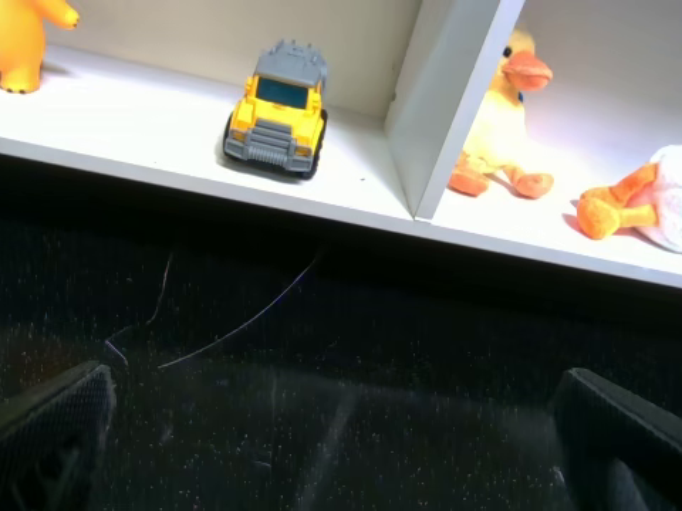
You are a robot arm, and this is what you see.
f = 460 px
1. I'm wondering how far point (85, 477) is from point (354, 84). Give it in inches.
Looks like 16.4in.
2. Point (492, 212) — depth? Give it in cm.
I'd say 34.2cm.
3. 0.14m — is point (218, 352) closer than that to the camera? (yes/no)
No
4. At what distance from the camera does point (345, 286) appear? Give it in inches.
It's about 15.1in away.
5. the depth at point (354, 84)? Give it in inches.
Point (354, 84) sits about 17.5in away.
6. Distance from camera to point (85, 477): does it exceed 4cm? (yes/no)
Yes
